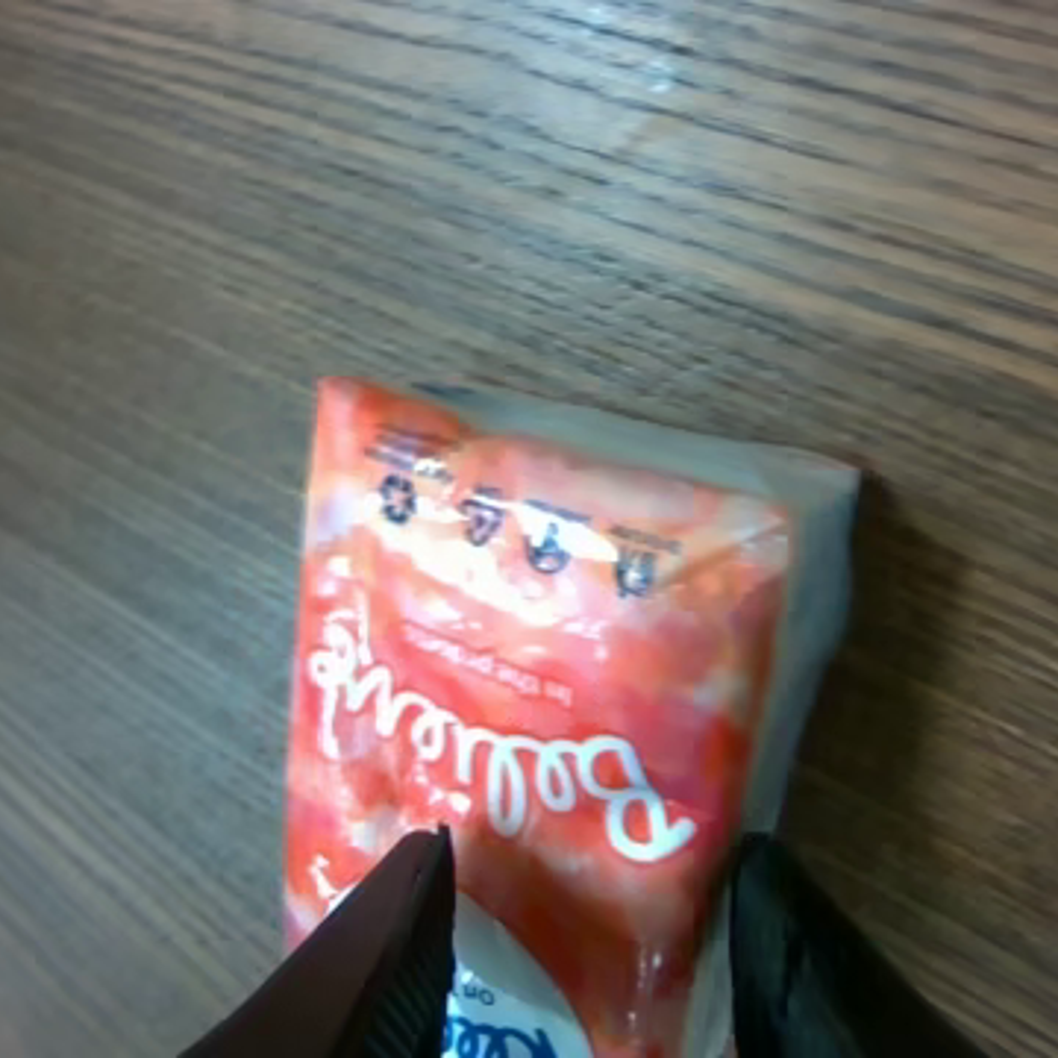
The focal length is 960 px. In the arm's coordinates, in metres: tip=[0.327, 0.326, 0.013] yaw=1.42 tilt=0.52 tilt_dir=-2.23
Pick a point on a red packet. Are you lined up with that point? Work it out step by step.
Red packet: at (577, 571)
Where the gripper would land: (588, 876)
Gap right in the image ≈ 0.001 m
Gap up in the image ≈ 0.032 m
Image right, in the arm's axes = (cos(yaw), sin(yaw)) = (cos(1.42), sin(1.42)) = (0.150, 0.989)
Image up, in the arm's axes = (-sin(yaw), cos(yaw)) = (-0.989, 0.150)
Move = gap right × image right + gap up × image up = 0.001 × (0.150, 0.989) + 0.032 × (-0.989, 0.150) = (-0.031, 0.006) m
New position = tip + move = (0.327, 0.326) + (-0.031, 0.006) = (0.296, 0.332) m
Distance to move = √((-0.031)² + 0.006²) = 0.032 m
Lined up (within 0.02 m)? 0.032 ≥ 0.02, so no
